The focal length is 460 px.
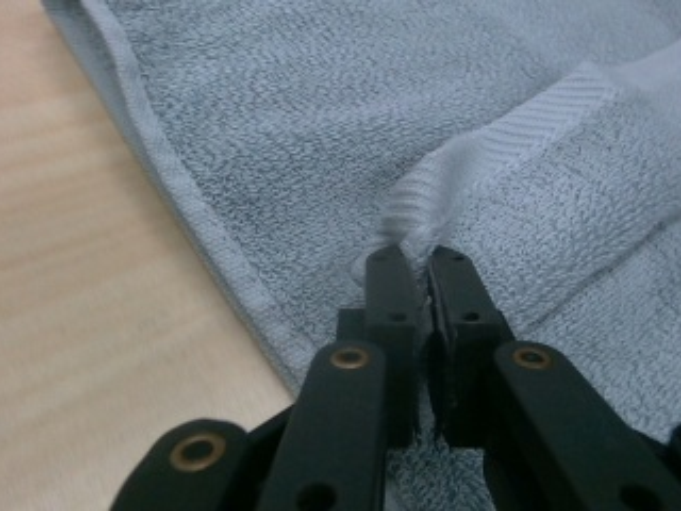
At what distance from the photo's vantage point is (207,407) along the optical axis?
103 millimetres

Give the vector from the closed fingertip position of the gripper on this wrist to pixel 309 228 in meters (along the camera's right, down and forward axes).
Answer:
(-0.025, -0.013, 0.000)

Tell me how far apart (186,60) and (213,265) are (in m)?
0.078

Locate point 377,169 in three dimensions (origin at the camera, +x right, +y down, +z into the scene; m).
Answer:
(0.011, -0.025, 0.133)

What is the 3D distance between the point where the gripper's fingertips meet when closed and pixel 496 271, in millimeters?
22

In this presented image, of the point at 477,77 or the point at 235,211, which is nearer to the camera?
the point at 235,211

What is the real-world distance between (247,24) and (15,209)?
0.316 feet

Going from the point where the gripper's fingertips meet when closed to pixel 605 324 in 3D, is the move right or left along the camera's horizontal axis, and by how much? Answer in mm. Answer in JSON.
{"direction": "right", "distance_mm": 52}

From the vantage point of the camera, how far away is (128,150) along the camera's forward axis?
4.50 inches

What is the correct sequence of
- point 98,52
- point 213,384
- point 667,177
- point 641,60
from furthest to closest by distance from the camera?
1. point 641,60
2. point 667,177
3. point 98,52
4. point 213,384

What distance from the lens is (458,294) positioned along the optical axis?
85mm

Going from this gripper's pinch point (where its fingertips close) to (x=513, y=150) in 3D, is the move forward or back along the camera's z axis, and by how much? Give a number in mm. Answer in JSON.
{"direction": "forward", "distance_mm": 39}

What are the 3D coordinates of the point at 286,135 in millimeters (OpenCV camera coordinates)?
(-15, -34, 130)

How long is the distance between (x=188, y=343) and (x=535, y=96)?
149mm

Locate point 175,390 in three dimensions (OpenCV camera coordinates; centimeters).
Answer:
(-3.6, 2.9, 10.2)

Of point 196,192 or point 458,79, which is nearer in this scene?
point 196,192

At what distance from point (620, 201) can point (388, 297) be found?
101 mm

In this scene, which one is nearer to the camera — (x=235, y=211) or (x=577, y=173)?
(x=235, y=211)

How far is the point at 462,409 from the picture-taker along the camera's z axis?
0.251ft

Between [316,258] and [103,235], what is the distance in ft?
0.179

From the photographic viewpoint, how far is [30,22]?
15.2 centimetres

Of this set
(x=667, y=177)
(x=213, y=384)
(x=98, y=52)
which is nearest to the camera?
(x=213, y=384)

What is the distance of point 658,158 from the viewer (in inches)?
6.22

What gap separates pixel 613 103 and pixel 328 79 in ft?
0.358

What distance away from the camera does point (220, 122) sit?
0.128 metres

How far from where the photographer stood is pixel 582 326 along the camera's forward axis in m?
0.115

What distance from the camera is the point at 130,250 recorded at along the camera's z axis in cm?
11.7
